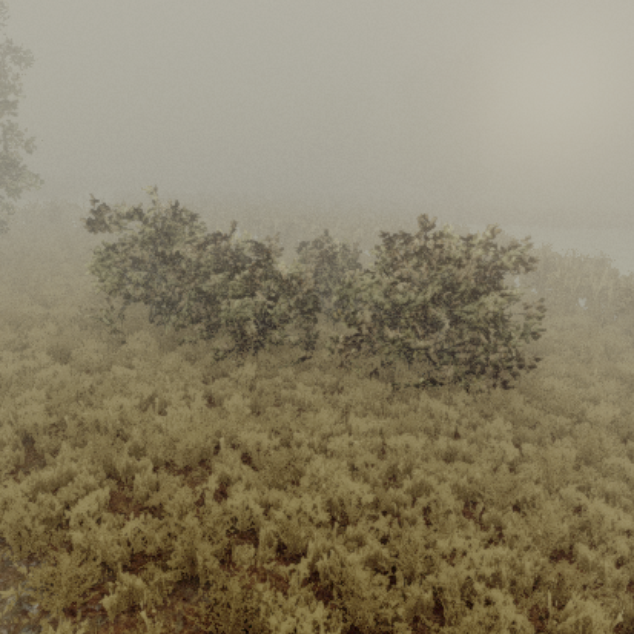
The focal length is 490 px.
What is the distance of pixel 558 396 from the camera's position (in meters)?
9.85

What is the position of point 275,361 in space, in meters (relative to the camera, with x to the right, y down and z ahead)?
(-0.91, 0.94, 10.60)

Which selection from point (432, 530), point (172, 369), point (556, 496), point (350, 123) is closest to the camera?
point (432, 530)

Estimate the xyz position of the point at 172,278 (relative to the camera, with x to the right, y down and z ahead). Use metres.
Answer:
(-3.63, -0.98, 12.19)

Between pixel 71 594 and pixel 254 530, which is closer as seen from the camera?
pixel 71 594

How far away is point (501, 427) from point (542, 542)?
2530mm

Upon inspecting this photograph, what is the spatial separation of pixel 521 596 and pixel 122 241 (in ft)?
36.3

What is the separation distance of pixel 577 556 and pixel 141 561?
5313mm

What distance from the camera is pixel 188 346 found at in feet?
37.5

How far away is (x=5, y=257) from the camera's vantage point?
19432 mm

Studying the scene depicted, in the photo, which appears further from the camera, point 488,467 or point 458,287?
point 458,287

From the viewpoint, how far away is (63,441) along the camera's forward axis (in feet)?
24.2

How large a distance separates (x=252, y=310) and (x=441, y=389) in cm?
428

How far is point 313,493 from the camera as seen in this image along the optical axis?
648 cm

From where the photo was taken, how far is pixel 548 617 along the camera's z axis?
18.1ft

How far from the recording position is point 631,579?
609cm

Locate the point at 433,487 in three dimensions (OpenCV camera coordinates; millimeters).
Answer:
(1687, 2470, 7260)

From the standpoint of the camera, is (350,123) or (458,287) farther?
(350,123)

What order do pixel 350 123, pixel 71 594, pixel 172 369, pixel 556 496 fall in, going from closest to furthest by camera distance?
1. pixel 71 594
2. pixel 556 496
3. pixel 172 369
4. pixel 350 123

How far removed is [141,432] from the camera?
7.88 meters

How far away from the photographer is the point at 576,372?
11482mm
